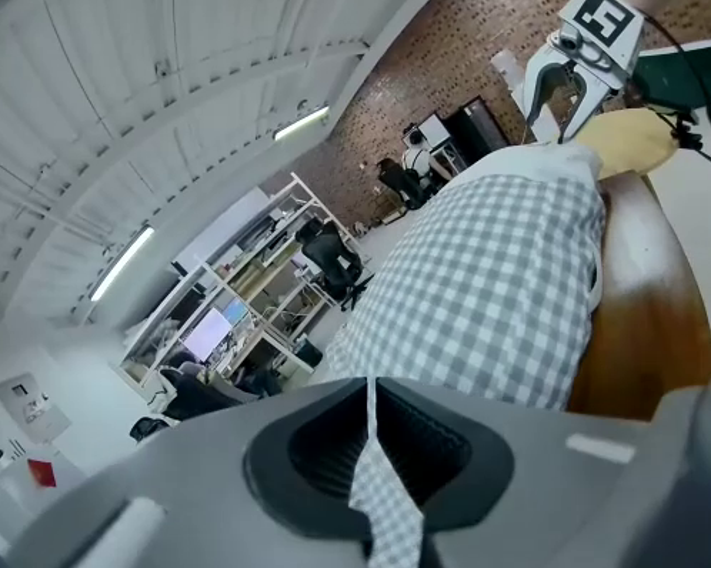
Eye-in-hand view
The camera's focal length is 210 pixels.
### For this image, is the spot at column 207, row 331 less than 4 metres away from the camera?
yep

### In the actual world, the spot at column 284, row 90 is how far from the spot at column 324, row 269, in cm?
245.3 centimetres

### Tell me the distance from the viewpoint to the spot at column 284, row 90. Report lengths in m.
2.186 metres

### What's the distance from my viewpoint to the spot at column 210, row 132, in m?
1.920 metres

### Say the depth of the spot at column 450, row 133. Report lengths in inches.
90.3 inches

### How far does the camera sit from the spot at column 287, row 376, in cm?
230.0 centimetres

